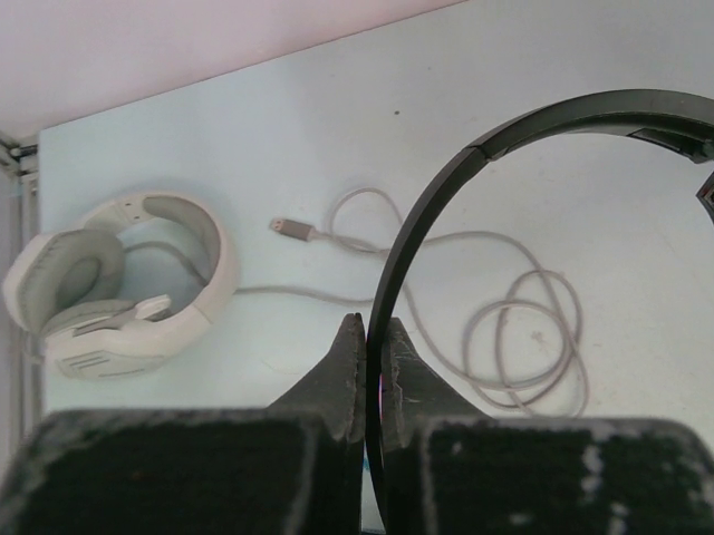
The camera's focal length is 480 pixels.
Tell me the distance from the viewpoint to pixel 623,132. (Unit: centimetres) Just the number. 11.8
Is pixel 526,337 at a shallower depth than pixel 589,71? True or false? true
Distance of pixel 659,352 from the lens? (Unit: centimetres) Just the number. 43.2
